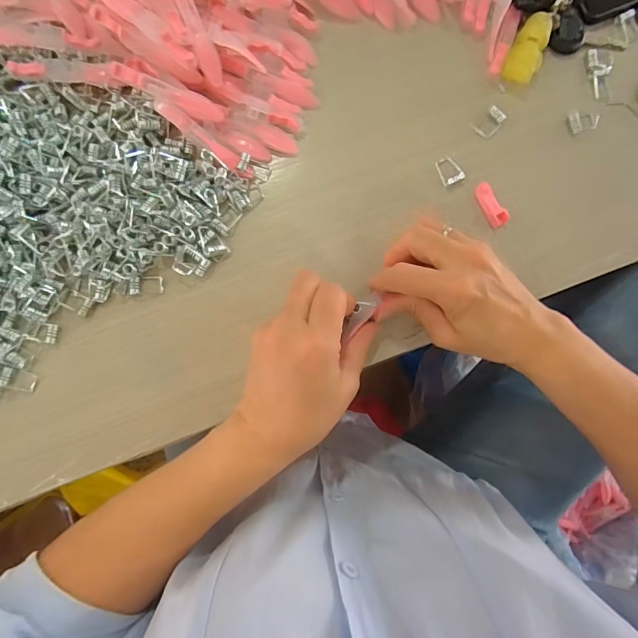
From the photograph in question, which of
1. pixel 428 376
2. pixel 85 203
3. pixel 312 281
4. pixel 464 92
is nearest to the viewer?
pixel 312 281

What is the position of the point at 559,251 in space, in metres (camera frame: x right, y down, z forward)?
(0.188, -0.052, 0.325)

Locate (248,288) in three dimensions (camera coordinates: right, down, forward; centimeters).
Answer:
(-5.2, -2.2, 31.7)

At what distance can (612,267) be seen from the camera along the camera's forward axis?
0.327 m

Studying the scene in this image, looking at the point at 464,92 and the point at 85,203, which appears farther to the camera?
the point at 464,92

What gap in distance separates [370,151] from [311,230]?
76 millimetres

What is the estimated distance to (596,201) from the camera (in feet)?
1.081

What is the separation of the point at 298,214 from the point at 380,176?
68mm

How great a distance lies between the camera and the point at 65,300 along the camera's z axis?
1.005ft

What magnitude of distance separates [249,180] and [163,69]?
0.313ft

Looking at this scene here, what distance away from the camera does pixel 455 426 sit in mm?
418

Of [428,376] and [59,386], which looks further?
[428,376]

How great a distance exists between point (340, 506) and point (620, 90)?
0.393 m

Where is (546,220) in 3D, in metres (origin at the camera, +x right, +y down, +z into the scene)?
(0.179, -0.077, 0.328)

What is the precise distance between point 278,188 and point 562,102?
9.28 inches

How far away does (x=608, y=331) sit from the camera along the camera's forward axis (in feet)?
1.114

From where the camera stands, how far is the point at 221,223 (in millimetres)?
314

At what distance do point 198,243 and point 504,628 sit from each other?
0.960 ft

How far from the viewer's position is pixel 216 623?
0.192 metres

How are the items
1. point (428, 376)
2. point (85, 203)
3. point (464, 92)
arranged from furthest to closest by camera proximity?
point (428, 376)
point (464, 92)
point (85, 203)

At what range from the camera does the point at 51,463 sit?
0.988 feet

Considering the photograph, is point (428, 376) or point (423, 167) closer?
point (423, 167)

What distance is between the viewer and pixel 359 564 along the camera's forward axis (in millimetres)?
246
